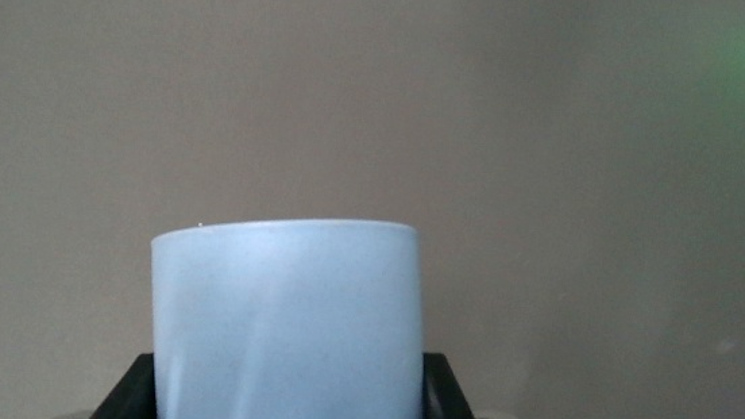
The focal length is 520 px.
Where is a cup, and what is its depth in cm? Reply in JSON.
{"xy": [290, 349], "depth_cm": 11.7}
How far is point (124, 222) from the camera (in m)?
0.488
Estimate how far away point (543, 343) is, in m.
0.505
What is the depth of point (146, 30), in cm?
45.8
